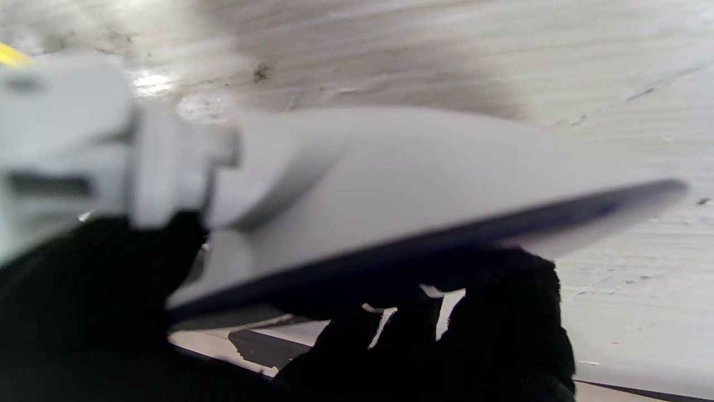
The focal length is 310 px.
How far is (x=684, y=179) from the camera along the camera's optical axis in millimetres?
107

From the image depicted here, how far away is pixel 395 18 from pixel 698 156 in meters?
0.11

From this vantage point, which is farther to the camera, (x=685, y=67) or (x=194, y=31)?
(x=194, y=31)

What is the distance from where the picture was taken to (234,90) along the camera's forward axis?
11.6cm

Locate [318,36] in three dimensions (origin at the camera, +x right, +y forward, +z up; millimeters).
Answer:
(-11, 92, 51)

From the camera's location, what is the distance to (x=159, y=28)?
10.1 cm

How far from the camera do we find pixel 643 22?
7.2 cm

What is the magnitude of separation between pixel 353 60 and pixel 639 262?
172mm

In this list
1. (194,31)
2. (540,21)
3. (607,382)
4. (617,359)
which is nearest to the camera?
(540,21)

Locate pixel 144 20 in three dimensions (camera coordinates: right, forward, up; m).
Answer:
(-0.070, 0.100, 0.061)

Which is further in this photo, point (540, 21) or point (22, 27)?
point (22, 27)

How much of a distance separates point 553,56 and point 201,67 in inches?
4.51

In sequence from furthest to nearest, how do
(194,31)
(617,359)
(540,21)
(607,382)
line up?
(607,382)
(617,359)
(194,31)
(540,21)

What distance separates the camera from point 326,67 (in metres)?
0.10

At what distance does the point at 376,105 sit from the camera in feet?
0.36

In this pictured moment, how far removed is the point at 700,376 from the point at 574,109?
0.37 metres

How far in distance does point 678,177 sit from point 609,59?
6.1 cm

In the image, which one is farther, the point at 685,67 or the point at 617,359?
the point at 617,359

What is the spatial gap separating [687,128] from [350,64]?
10.6 centimetres

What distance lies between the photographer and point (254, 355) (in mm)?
570

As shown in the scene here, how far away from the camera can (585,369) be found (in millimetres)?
333

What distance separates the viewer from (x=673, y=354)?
9.68 inches

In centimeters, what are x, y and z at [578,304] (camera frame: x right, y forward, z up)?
(15.0, 20.4, -6.8)
